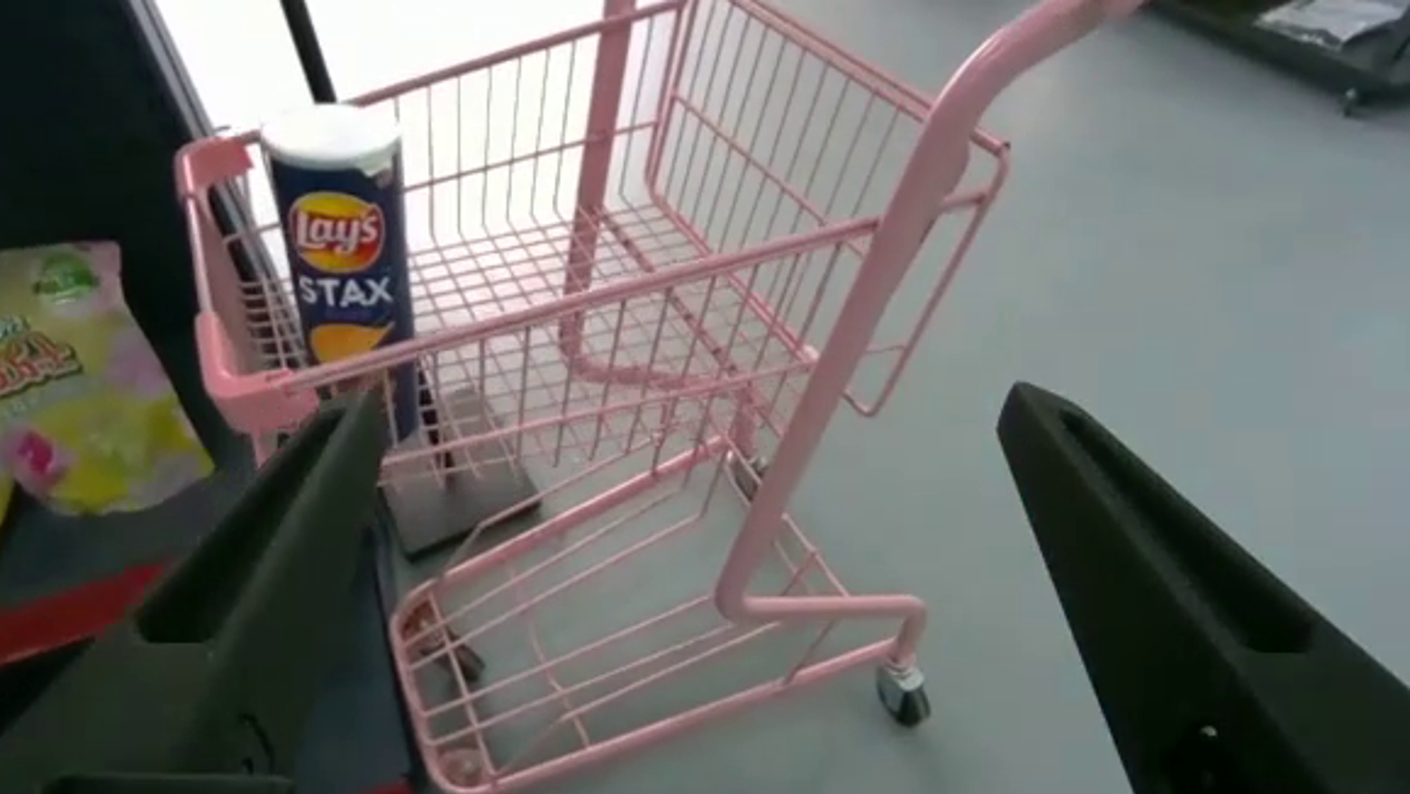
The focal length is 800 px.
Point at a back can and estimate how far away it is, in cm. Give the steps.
Position in the image: (329, 144)
Edges: (285, 241), (402, 217)
Span in the image = √((402 − 285)² + (241 − 217)²) = 119 px
True span ≈ 6.2 cm
Depth = focal length × true span / span in the image = 800 × 6.2 / 119 = 41.7 cm
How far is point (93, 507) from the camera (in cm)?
62.1
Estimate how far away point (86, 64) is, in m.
0.622
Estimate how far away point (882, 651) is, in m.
1.005
